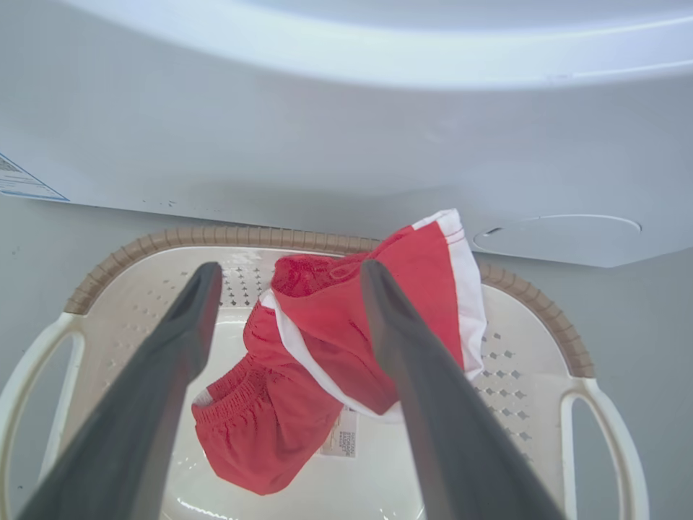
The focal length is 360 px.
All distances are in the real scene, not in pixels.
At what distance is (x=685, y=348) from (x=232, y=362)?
1.563 feet

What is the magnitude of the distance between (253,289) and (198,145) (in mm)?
119

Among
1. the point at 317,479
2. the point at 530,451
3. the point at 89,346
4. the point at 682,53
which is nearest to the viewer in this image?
the point at 682,53

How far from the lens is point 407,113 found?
0.572 ft

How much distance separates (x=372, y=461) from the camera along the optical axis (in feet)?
1.082

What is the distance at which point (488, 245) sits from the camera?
0.328 m

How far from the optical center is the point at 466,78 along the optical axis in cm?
15.7

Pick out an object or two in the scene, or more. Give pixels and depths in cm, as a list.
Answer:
- washing machine (302, 131): 19.3 cm
- basket (199, 237): 21.9 cm

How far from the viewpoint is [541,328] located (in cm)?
24.0

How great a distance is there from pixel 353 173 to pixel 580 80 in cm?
12.1

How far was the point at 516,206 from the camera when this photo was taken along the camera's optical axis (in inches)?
9.96

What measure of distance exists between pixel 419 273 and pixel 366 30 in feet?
0.445

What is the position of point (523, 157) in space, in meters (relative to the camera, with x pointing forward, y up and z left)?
(0.199, 0.055, -0.094)

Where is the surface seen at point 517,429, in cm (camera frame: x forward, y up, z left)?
(26.5, -11.9, -11.9)

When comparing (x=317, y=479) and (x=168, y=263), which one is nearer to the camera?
(x=168, y=263)

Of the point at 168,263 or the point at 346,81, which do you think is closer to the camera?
the point at 346,81

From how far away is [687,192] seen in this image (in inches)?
8.56

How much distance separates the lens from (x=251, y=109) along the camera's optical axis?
177mm
